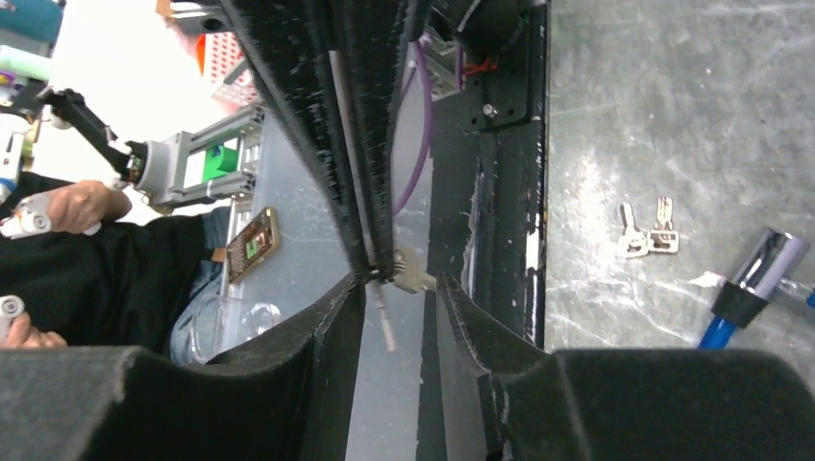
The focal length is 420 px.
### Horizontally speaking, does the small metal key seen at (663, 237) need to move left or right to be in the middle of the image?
left

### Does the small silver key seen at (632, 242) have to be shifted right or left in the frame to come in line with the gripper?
left

